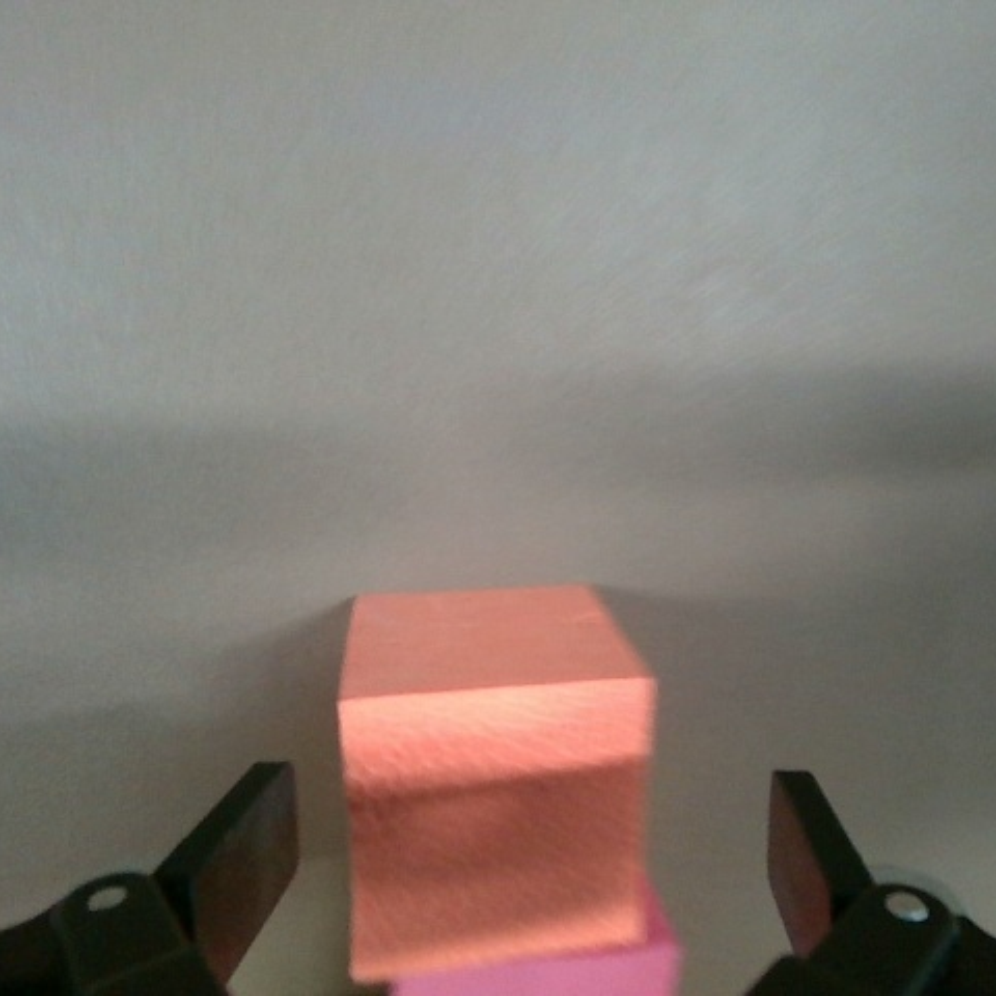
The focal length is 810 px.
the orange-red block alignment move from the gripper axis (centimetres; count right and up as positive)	(-0.5, 1.2)
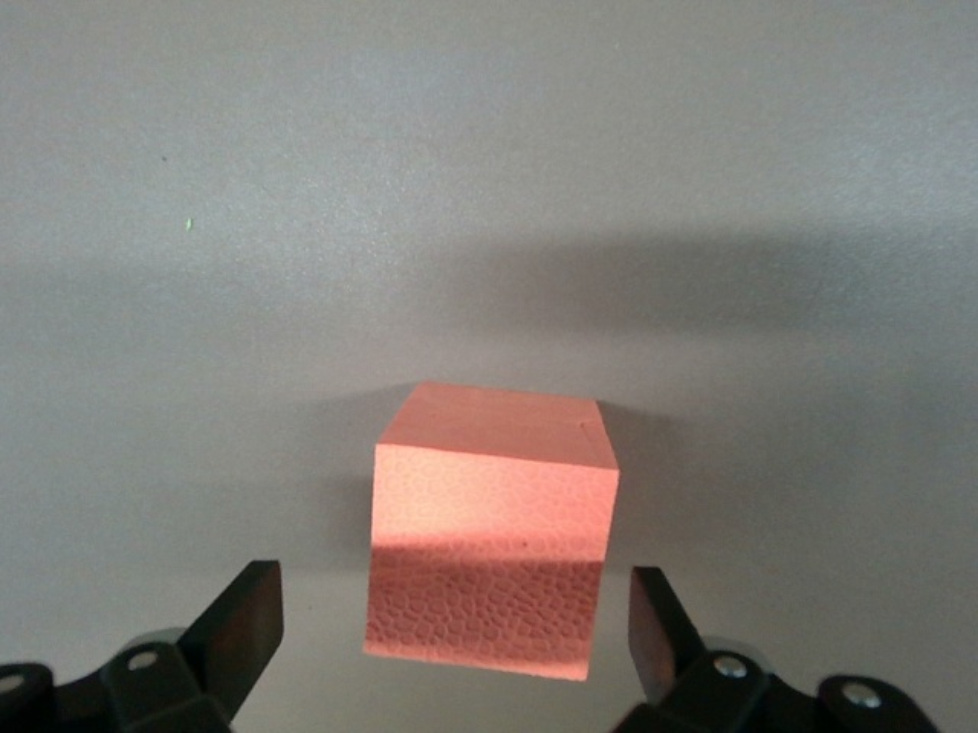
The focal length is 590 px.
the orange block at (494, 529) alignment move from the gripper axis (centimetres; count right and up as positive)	(1.0, 2.5)
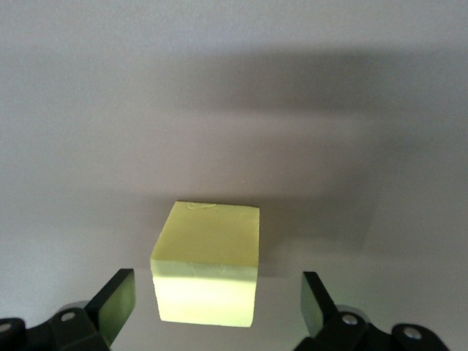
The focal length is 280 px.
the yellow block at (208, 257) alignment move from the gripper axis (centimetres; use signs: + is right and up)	(-0.5, 1.8)
